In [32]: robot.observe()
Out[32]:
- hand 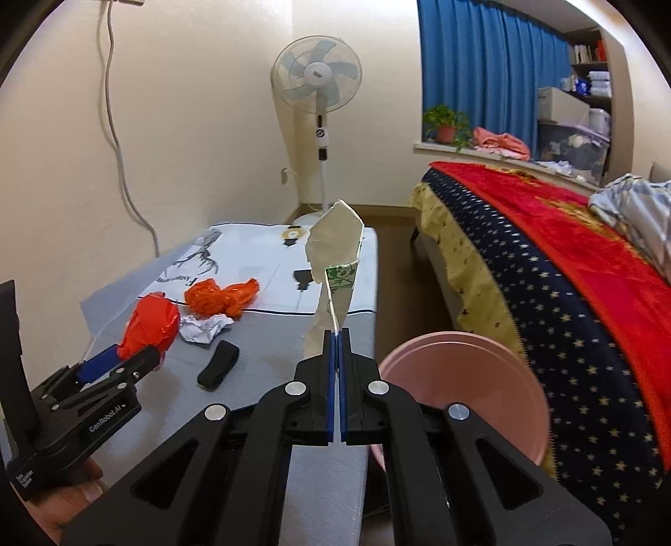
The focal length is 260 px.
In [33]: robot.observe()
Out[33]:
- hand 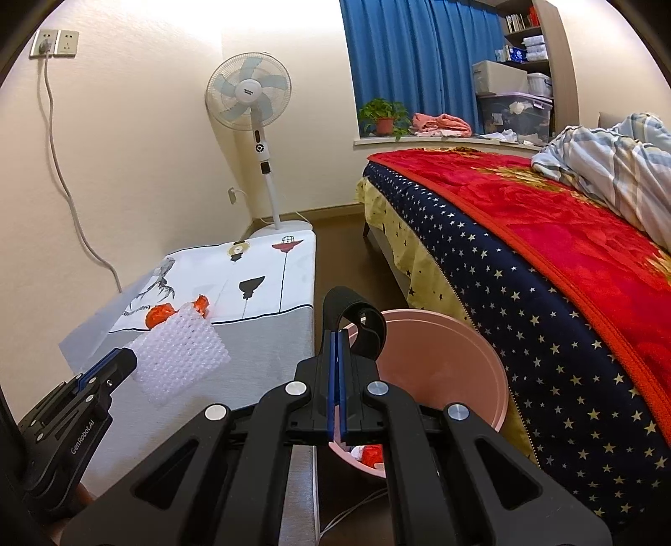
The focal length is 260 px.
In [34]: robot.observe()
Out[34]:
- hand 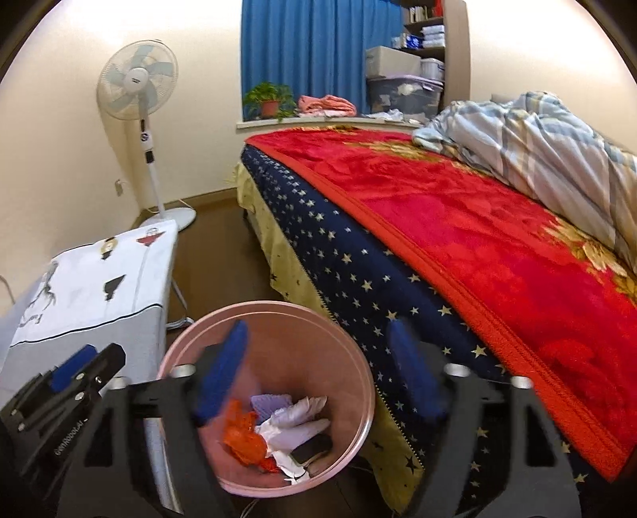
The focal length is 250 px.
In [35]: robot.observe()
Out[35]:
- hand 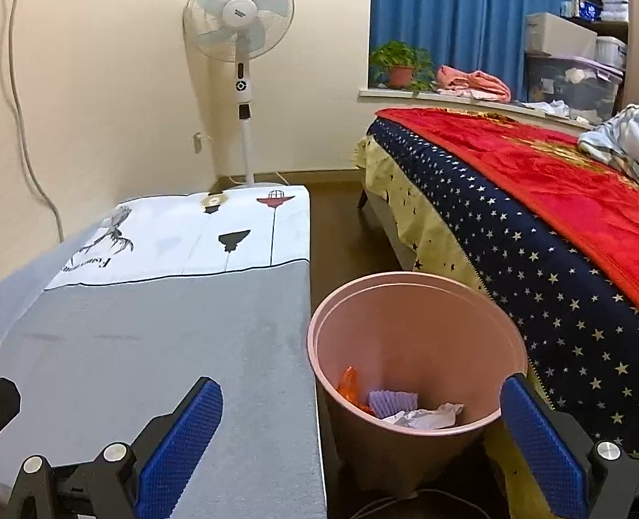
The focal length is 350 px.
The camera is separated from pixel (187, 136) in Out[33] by 32.7 inches.
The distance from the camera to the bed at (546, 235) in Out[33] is 10.0 inches.
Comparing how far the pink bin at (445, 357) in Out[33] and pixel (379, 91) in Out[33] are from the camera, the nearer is the pink bin at (445, 357) in Out[33].
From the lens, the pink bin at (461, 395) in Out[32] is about 14.2 inches away.
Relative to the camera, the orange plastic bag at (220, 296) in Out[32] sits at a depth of 14.4 inches.
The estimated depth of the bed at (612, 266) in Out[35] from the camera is 9.1 inches.
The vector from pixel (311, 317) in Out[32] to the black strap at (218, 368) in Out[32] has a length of 6.2 inches.
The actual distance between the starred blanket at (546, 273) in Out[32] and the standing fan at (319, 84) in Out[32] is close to 47.6 inches.
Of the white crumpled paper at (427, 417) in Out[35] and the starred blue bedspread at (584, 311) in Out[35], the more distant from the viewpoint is the white crumpled paper.
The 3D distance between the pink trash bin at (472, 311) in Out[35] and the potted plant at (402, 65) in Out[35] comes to 68.1 inches.
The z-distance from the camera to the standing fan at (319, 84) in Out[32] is 38.6 inches.
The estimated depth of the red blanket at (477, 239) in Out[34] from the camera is 8.0 inches.
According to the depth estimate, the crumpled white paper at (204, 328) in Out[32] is 12.9 inches from the camera.
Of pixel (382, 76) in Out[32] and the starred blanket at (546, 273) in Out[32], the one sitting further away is pixel (382, 76) in Out[32].
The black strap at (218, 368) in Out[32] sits 11.1 inches from the camera.
